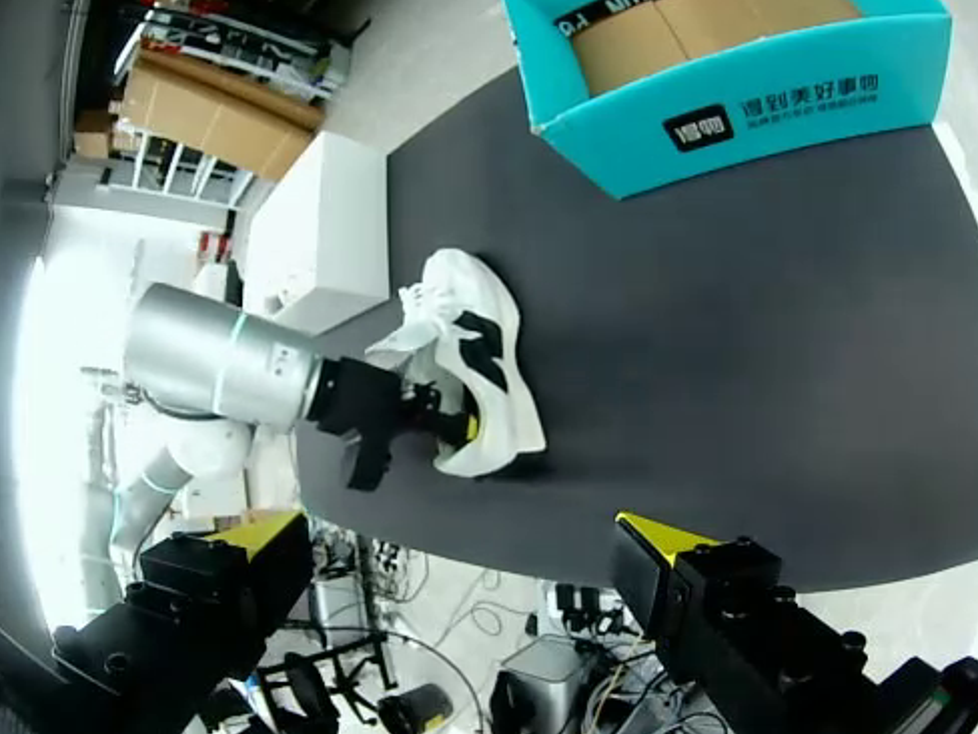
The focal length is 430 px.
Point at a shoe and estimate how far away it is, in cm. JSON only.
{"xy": [453, 339], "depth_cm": 44.2}
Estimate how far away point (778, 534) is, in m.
0.281
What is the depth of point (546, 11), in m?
0.396
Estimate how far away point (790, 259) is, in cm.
28.7
